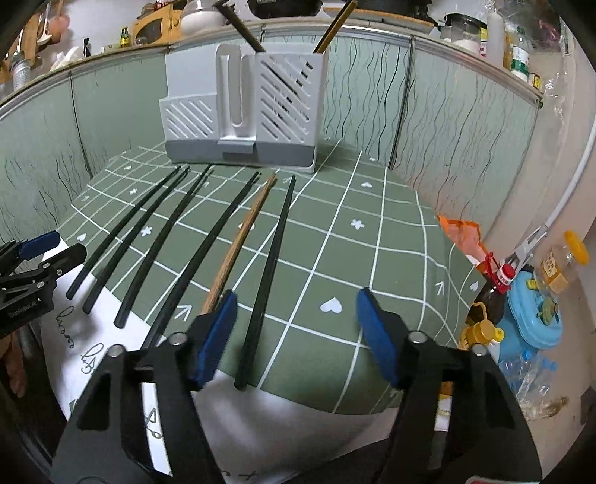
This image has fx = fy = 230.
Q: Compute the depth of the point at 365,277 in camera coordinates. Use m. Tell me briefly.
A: Somewhere near 0.181 metres.
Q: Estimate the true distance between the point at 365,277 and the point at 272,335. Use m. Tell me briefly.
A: Approximately 0.089 metres.
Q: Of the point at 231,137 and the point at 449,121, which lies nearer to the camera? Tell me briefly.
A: the point at 231,137
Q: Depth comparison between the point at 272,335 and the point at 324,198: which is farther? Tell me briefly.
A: That's the point at 324,198.
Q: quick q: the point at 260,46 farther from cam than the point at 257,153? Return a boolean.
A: false
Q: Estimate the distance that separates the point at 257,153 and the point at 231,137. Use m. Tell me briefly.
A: Roughly 0.046 metres in a straight line.
